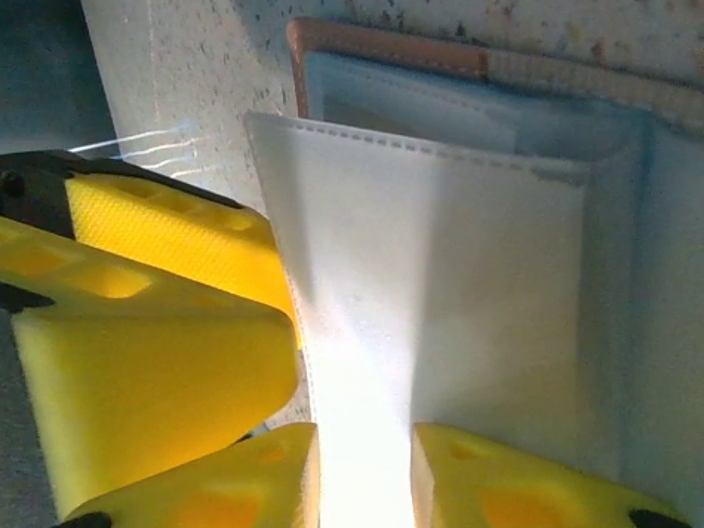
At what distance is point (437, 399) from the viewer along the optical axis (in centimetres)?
9.2

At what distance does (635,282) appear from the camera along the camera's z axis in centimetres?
6.9

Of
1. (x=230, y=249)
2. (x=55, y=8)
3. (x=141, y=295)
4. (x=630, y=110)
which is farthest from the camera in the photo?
(x=55, y=8)

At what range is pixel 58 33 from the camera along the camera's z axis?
555 mm

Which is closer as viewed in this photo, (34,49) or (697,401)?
(697,401)

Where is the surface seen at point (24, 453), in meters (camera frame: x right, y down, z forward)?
(-0.043, 0.025, 0.077)

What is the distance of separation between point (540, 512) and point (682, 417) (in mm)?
21

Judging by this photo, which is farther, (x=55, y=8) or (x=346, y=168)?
(x=55, y=8)

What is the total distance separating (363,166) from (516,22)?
0.028 metres

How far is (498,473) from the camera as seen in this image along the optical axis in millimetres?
72

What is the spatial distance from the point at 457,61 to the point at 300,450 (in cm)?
6.0

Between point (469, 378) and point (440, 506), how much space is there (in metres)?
0.024

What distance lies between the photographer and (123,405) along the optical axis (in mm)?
79

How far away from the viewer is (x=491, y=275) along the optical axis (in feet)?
0.252

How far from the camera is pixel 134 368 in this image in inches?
3.10

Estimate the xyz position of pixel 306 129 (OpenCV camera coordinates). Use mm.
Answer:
(-7, -21, 90)

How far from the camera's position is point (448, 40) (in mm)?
86

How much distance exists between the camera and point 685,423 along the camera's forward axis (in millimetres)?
70

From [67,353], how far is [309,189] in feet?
0.141

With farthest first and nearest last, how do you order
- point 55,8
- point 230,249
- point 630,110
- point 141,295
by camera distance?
point 55,8 → point 230,249 → point 141,295 → point 630,110

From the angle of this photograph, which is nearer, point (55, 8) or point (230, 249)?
point (230, 249)

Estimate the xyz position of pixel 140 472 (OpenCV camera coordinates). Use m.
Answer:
(-0.029, 0.029, 0.082)
